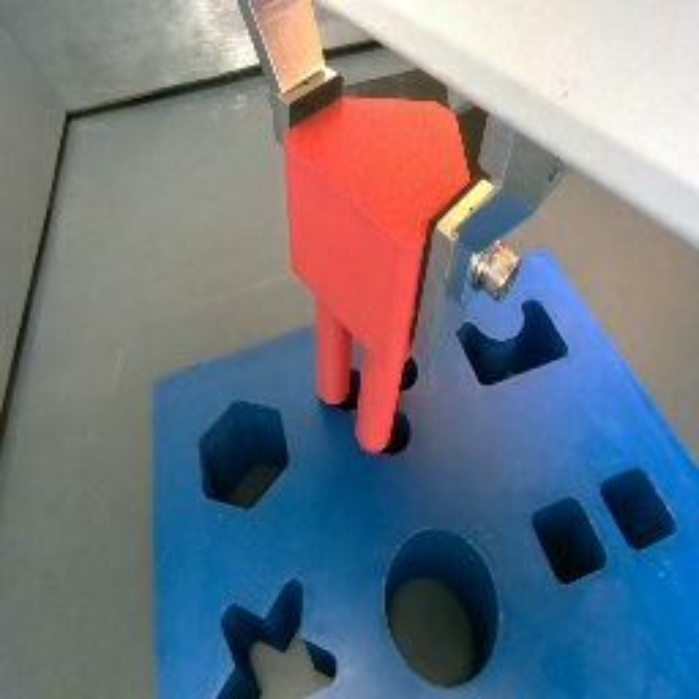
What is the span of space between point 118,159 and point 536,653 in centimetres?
44.8

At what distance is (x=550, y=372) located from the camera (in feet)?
0.689

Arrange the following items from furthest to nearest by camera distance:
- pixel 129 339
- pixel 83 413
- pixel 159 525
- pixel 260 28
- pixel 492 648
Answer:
pixel 129 339, pixel 83 413, pixel 159 525, pixel 492 648, pixel 260 28

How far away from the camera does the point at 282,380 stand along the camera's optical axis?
21.6 centimetres

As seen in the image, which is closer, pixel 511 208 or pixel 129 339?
pixel 511 208

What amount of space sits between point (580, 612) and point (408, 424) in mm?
87

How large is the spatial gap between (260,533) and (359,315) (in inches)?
3.29

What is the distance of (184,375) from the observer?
222mm

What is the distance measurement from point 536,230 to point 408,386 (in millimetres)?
178

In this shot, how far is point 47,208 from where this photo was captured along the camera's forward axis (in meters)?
0.375

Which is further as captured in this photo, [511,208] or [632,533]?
[632,533]

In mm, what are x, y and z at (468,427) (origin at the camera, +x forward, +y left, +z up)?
(198, -59, -26)

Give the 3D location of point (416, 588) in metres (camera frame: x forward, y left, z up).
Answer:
(0.212, -0.037, -0.088)

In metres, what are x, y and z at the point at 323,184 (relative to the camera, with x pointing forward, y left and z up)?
(0.132, 0.005, 0.039)

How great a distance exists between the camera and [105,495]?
0.811 ft

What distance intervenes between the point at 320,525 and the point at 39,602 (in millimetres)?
160

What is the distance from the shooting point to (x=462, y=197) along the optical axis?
121 millimetres

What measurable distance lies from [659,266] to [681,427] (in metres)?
0.105

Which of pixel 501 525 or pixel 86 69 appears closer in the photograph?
pixel 501 525

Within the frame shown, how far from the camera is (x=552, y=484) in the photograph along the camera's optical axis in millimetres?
183

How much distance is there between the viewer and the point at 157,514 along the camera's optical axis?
0.613 feet

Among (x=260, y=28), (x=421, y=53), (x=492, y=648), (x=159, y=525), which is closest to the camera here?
(x=421, y=53)

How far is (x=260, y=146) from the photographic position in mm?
409
